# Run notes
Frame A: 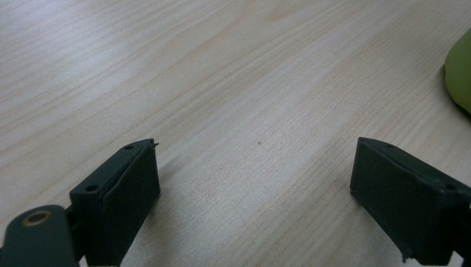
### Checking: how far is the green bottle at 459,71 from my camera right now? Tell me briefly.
Approximately 116 mm.

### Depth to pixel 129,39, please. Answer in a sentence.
That's 147 mm.

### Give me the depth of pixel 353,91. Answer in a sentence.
It's 128 mm away.

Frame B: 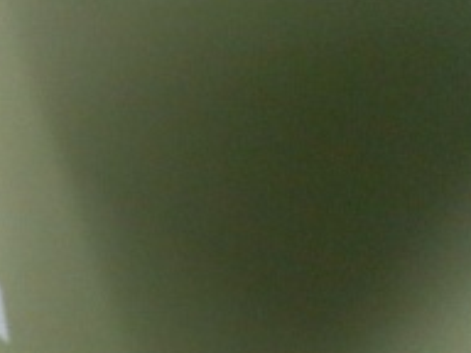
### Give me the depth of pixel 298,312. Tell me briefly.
Looks like 43 mm.

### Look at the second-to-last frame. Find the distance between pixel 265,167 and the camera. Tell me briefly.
107 mm, roughly.

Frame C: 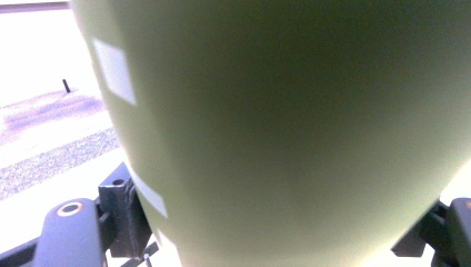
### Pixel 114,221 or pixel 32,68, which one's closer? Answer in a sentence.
It looks like pixel 114,221 is nearer.

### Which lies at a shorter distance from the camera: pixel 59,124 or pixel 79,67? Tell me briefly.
Should be pixel 79,67.

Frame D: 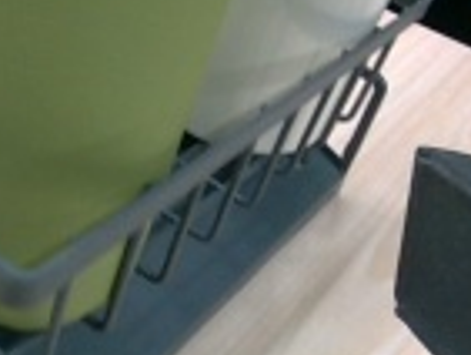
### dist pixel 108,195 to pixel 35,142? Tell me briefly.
~23 mm

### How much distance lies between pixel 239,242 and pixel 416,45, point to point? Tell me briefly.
~285 mm

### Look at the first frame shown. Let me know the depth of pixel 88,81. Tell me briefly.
Depth: 130 mm.

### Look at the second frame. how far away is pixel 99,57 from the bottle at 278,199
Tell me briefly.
Approximately 16 mm.

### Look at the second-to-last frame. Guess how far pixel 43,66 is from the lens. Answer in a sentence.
That's 1179 mm.

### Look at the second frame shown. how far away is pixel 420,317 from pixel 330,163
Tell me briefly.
Close to 17 mm.

